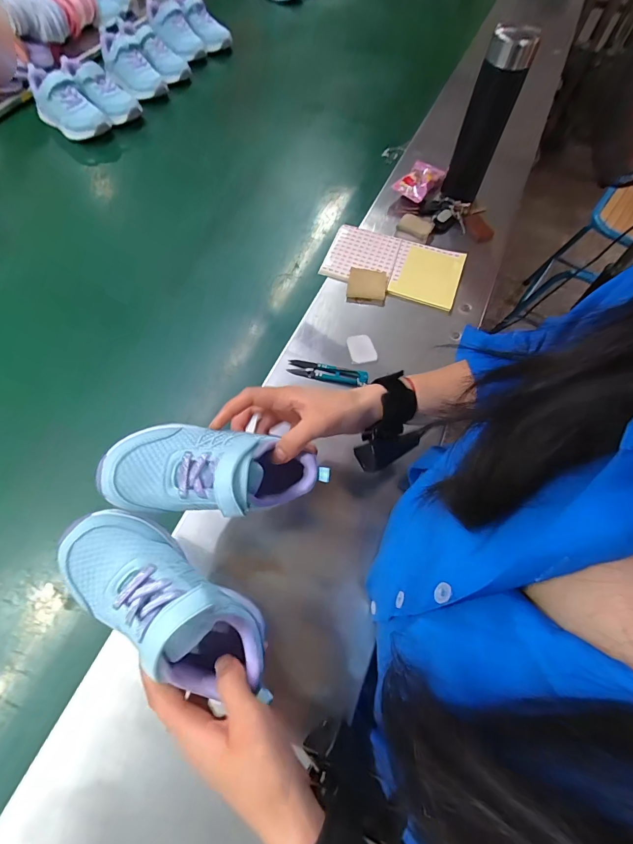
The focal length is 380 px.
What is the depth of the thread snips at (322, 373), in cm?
51.6
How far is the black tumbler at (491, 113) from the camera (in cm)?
61.7
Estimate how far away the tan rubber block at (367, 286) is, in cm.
59.0
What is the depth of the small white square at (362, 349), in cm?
54.1
